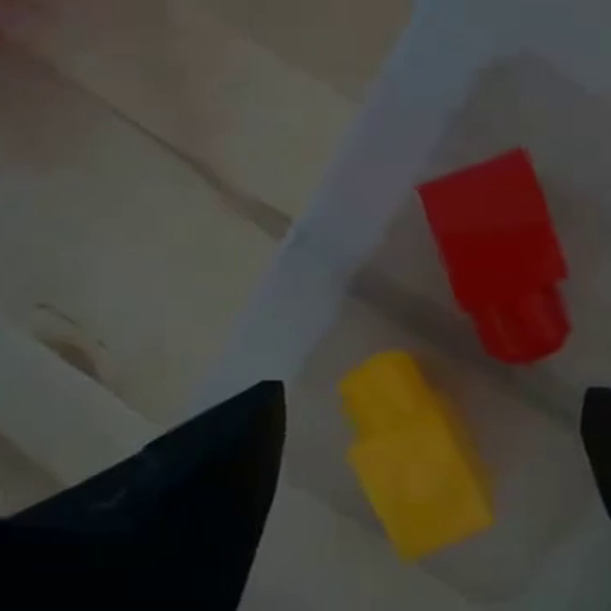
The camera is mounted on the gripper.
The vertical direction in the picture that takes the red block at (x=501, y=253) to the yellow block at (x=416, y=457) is down.
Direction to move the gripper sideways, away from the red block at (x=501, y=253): left.
